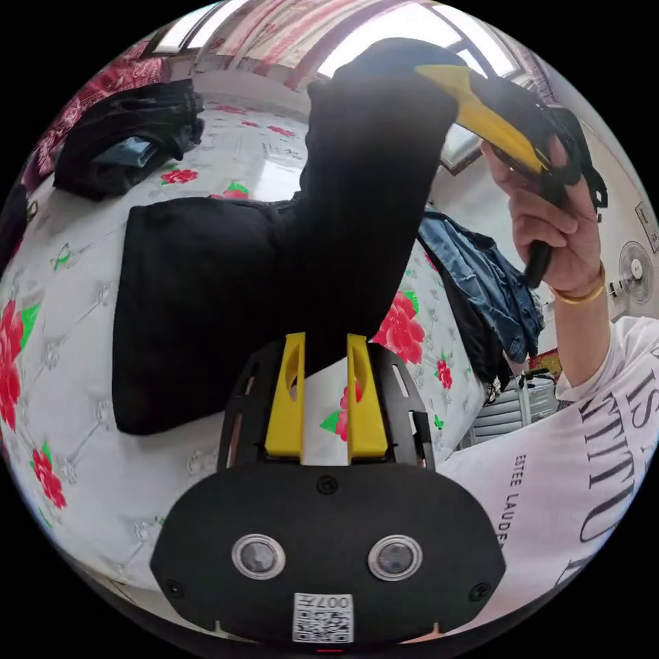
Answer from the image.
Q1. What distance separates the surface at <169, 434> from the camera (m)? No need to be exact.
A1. Roughly 0.13 m

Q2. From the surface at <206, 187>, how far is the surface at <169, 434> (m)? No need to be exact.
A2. Roughly 0.41 m

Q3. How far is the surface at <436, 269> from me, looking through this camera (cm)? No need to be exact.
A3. Roughly 70 cm

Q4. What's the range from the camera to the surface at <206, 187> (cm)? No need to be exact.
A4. Roughly 26 cm

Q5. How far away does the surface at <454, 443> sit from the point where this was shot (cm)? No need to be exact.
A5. Roughly 37 cm

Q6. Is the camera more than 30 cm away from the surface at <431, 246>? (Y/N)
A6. Y

